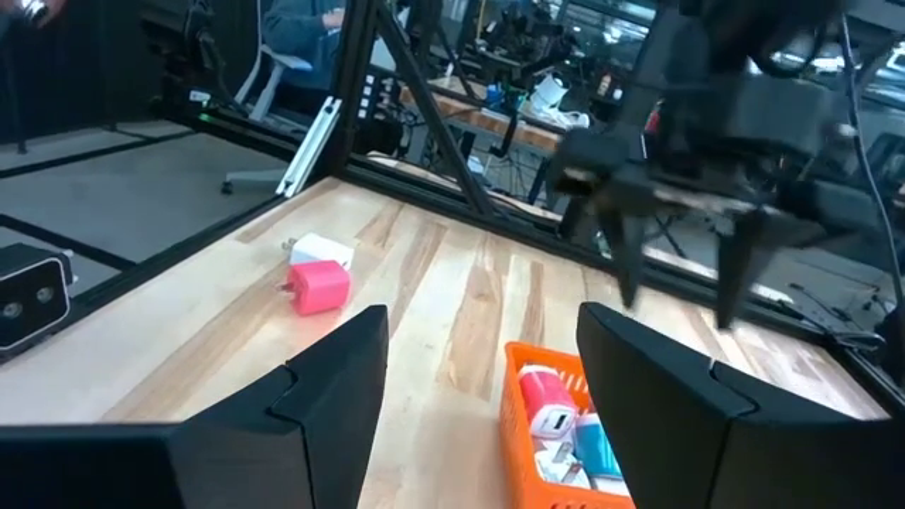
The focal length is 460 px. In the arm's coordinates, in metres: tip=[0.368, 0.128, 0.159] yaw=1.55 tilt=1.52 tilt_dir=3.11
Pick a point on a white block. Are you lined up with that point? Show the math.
White block: pixel (316, 248)
Going straight down, the gripper lands: below the picture
Error right in the picture ≈ -0.105 m
Error up in the picture ≈ 0.294 m
Picture right, in the arm's axes = (cos(yaw), sin(yaw)) = (cos(1.55), sin(1.55)) = (0.021, 1.000)
Picture up, in the arm's axes = (-sin(yaw), cos(yaw)) = (-1.000, 0.021)
Move = error right × picture right + error up × picture up = -0.105 × (0.021, 1.000) + 0.294 × (-1.000, 0.021) = (-0.296, -0.099) m
Target = tip + move = (0.368, 0.128) + (-0.296, -0.099) = (0.072, 0.029) m
Distance to move = √((-0.296)² + (-0.099)²) = 0.312 m
Lined up (within 0.02 m)? 0.312 ≥ 0.02, so no
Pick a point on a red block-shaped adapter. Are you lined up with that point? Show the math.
Red block-shaped adapter: pixel (318, 282)
Going straight down, the gripper lands: below the picture
Error right in the picture ≈ -0.086 m
Error up in the picture ≈ 0.229 m
Picture right, in the arm's axes = (cos(yaw), sin(yaw)) = (cos(1.55), sin(1.55)) = (0.021, 1.000)
Picture up, in the arm's axes = (-sin(yaw), cos(yaw)) = (-1.000, 0.021)
Move = error right × picture right + error up × picture up = -0.086 × (0.021, 1.000) + 0.229 × (-1.000, 0.021) = (-0.231, -0.081) m
Target = tip + move = (0.368, 0.128) + (-0.231, -0.081) = (0.137, 0.047) m
Distance to move = √((-0.231)² + (-0.081)²) = 0.245 m
Lined up (within 0.02 m)? 0.245 ≥ 0.02, so no
